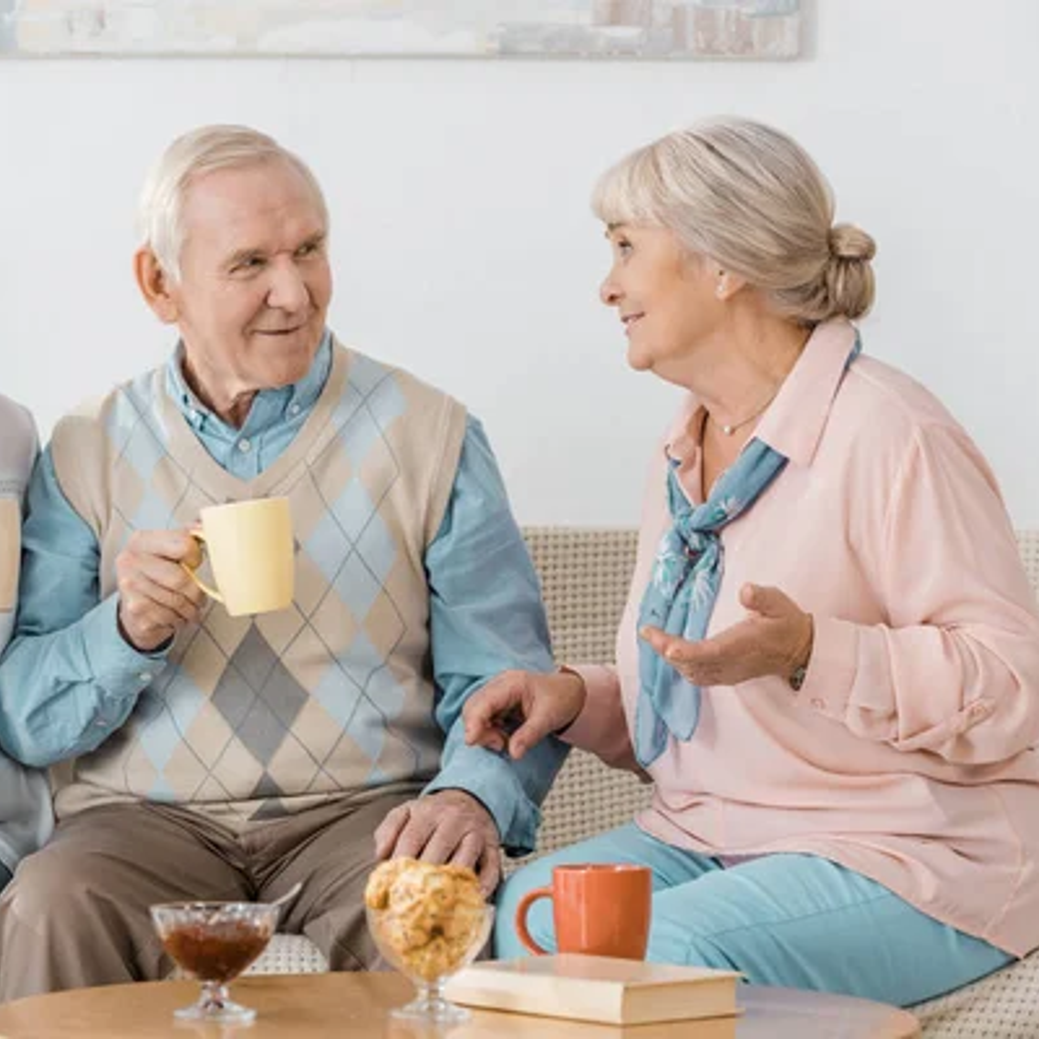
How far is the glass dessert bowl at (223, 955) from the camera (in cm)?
292.4
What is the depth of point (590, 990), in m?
2.890
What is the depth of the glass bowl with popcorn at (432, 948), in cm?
290.7
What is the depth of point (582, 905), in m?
2.987
